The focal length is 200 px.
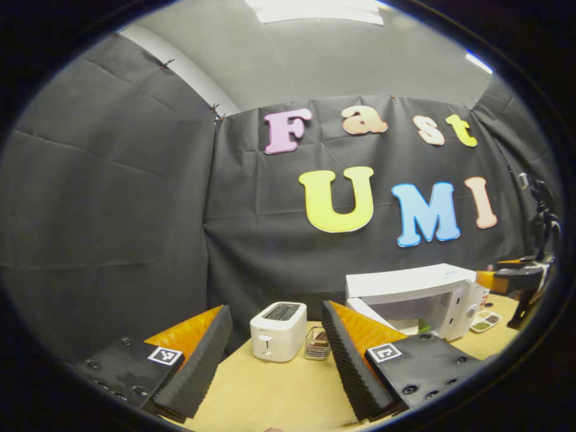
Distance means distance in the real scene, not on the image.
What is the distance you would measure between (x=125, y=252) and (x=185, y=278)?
31.6 cm

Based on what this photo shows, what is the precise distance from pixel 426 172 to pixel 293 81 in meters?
2.074

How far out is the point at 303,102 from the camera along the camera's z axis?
106.8 centimetres

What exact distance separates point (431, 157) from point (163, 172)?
133.1cm

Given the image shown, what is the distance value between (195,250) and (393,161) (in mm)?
1090

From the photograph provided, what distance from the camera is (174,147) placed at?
750mm

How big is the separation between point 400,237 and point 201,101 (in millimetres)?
1434

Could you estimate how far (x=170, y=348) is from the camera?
0.207 ft

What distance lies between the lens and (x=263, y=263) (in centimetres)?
83.4

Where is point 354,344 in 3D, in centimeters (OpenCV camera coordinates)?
(3.8, 7.9, 7.8)

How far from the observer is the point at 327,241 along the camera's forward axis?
31.89 inches

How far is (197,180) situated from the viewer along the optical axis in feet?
2.915

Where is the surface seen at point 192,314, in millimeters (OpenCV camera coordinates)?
(-425, 505, 683)

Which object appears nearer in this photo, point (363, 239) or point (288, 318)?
point (288, 318)

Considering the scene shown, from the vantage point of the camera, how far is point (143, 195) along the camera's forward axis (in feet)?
1.903

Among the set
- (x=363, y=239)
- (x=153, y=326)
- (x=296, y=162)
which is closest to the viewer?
(x=153, y=326)

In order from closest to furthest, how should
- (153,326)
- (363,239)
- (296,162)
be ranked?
(153,326) < (363,239) < (296,162)

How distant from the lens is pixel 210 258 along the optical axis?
0.886 m

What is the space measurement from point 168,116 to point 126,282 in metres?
0.870

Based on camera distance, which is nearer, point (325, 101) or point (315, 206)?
point (315, 206)

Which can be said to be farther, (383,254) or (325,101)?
(325,101)

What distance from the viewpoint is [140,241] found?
21.33 inches

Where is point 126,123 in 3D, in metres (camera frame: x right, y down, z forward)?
(-0.642, -0.439, 0.476)
